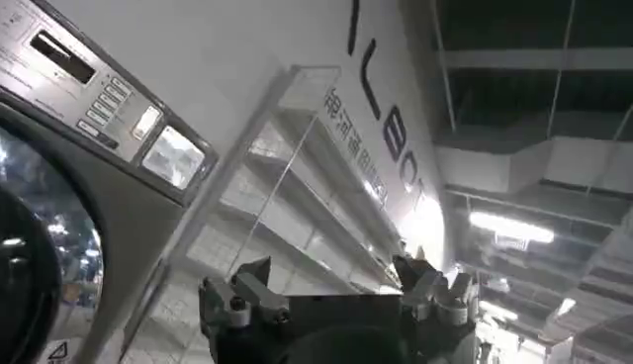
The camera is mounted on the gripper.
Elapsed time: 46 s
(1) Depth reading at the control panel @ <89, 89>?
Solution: 17.9 in
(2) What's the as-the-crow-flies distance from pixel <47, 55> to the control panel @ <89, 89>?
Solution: 2.2 in
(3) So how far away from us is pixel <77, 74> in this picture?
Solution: 17.3 in
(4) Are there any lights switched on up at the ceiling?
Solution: Yes, several bright lights are on at the ceiling.
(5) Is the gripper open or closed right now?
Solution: The gripper is open, with a wide gap between its two fingers.
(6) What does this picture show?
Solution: A tilted view from a gripper's camera shows a front-loading machine with a round door, a pale shelving unit against a wall with lettering, and a ceiling with bright lights.
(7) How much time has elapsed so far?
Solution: 46 seconds have elapsed.
